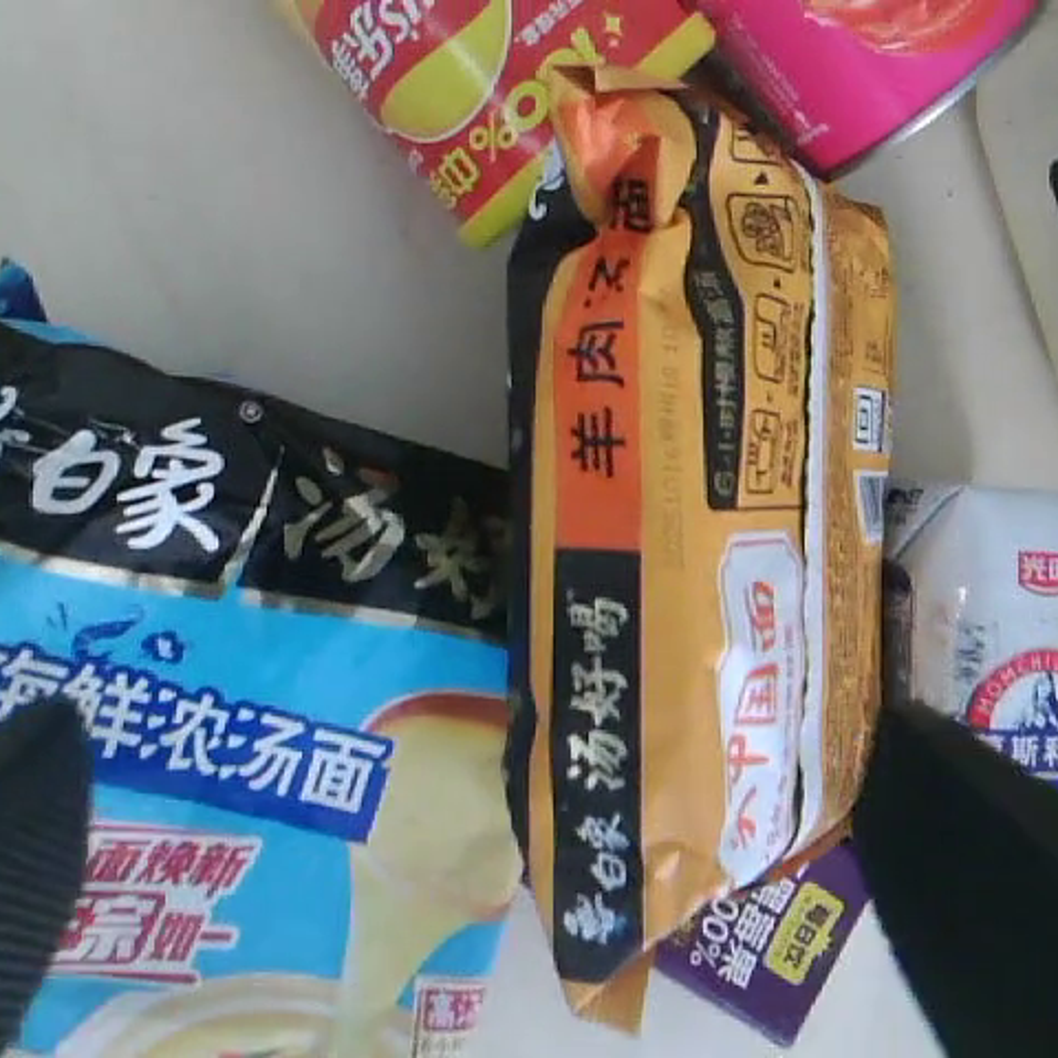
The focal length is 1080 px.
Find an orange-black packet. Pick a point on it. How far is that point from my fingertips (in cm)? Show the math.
Where the fingertips would meet: at (491, 772), depth ≈ 12.0 cm
Orange-black packet: at (699, 508), depth ≈ 18.5 cm
Ahead = object depth - fingertip depth = 18.5 - 12.0 = 6.5 cm
Right of the fingertips ≈ 3.5 cm
Down from the fingertips ≈ -2.8 cm
Total distance = sqrt(ahead^2 + right^2 + down^2) = sqrt(6.5^2 + 3.5^2 + (-2.8)^2) = 7.9 cm
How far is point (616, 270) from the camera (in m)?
0.188
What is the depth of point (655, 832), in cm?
18.0
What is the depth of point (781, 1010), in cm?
26.9
